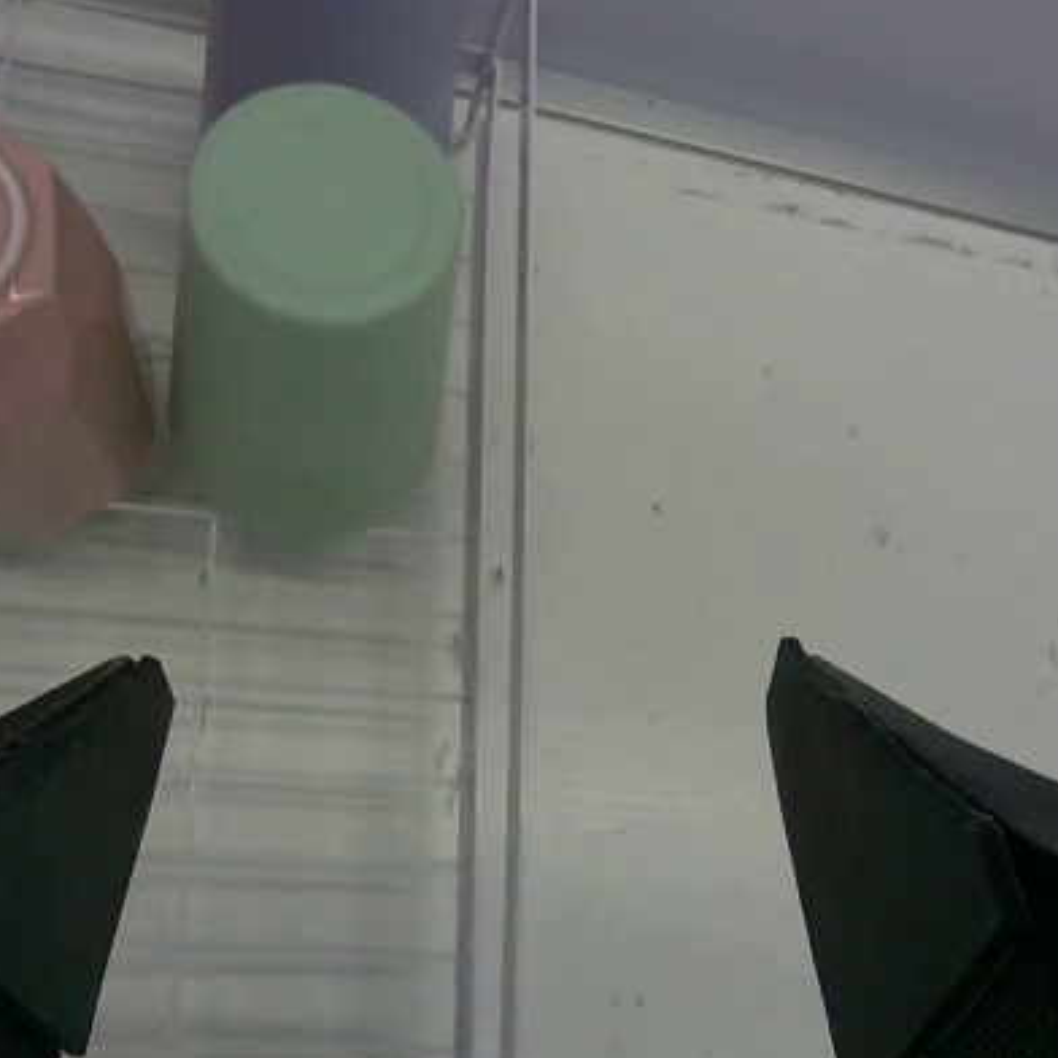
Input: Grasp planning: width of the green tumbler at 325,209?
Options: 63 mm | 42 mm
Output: 63 mm
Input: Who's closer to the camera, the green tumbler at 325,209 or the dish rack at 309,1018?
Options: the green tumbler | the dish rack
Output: the green tumbler
